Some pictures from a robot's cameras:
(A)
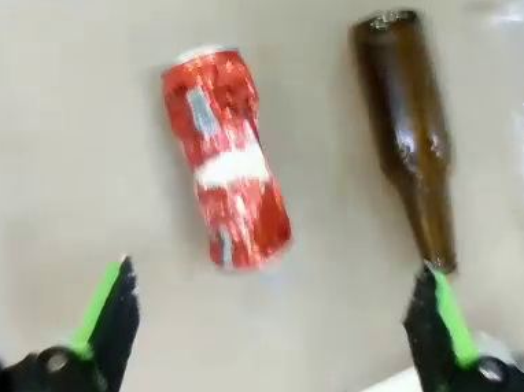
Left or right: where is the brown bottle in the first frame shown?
right
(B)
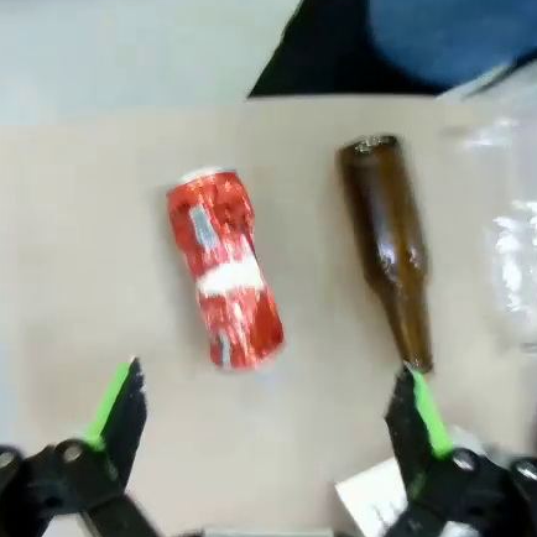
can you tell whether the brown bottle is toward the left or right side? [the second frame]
right
